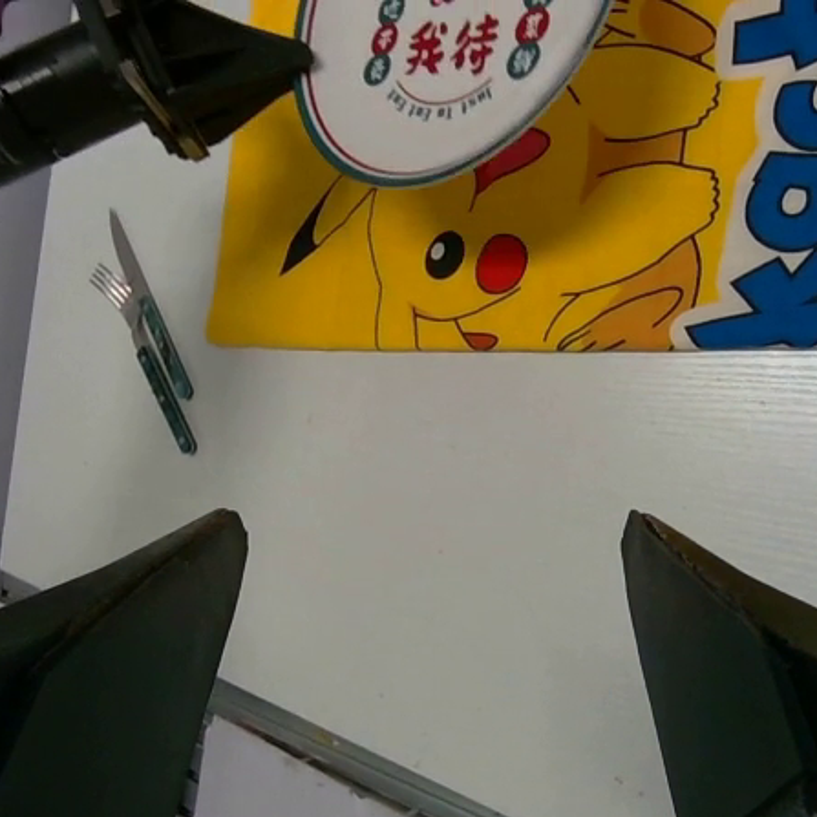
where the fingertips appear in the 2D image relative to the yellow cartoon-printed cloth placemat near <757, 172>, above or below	below
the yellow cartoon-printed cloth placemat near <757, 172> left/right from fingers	right 5.7 inches
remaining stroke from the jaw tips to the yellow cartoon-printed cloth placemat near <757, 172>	9.2 inches
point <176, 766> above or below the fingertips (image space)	below
